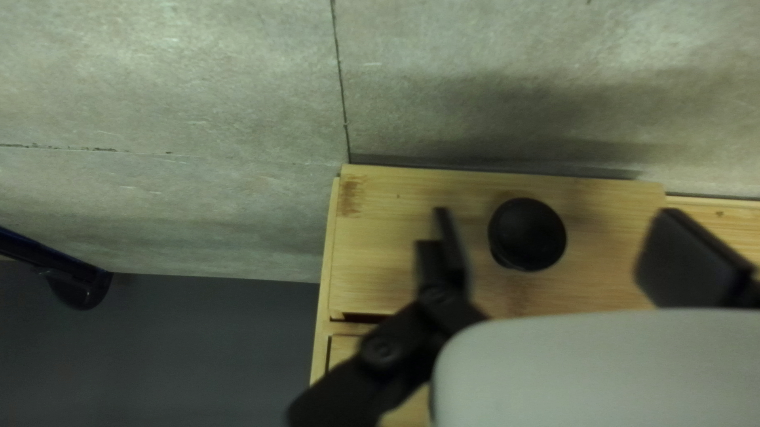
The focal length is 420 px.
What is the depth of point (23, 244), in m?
0.38
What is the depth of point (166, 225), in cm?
33.4
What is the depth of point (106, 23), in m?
0.14
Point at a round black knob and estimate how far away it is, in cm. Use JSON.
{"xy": [526, 227], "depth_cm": 18.9}
